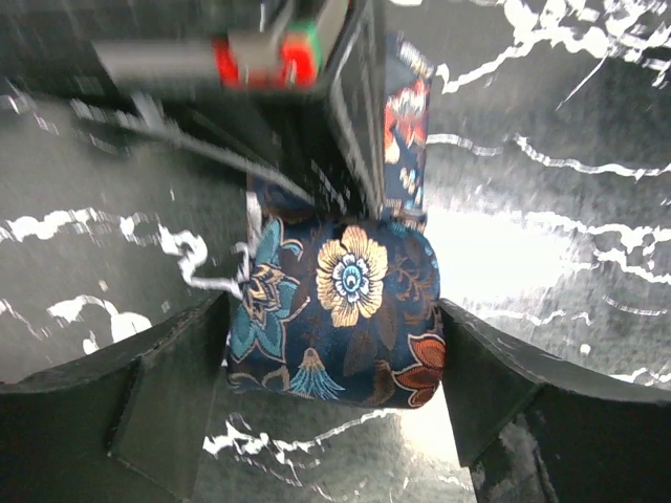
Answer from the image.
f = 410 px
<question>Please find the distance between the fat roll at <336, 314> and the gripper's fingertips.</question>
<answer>2.4cm</answer>
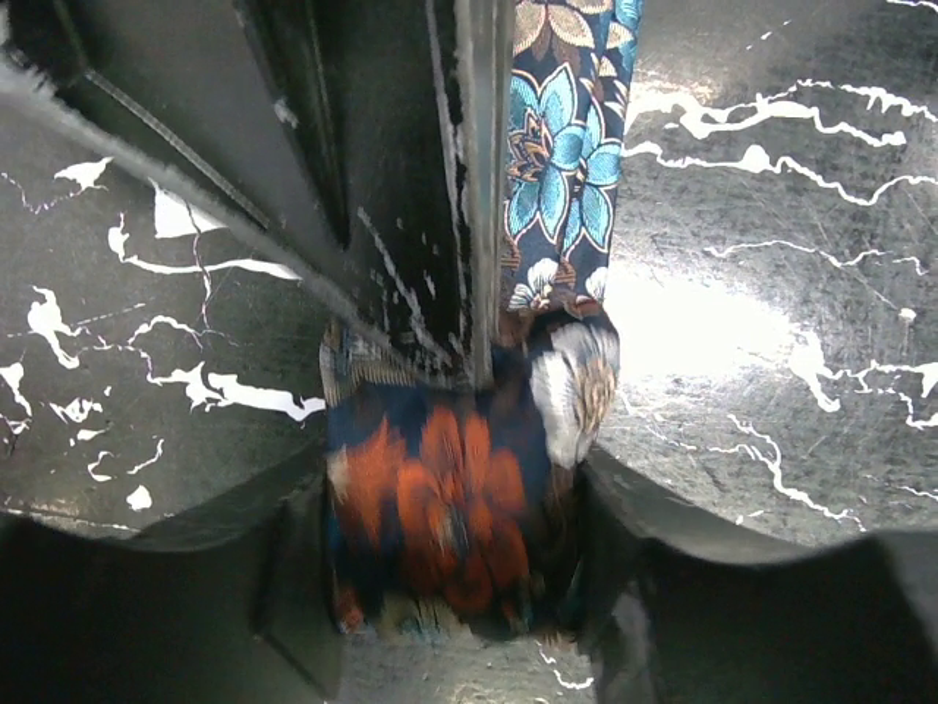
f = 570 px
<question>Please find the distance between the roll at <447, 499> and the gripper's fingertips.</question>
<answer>5.0cm</answer>
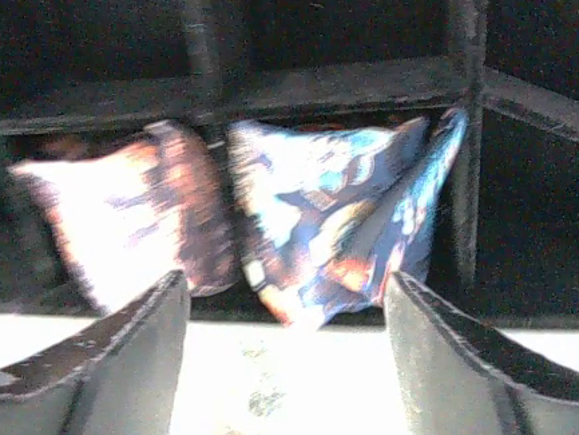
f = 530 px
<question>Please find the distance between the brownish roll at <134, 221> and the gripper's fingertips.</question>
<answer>6.2cm</answer>
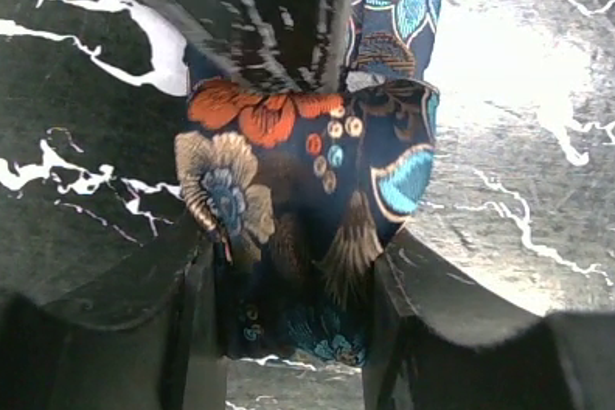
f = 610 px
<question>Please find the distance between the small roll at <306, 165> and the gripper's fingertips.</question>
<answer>5.5cm</answer>
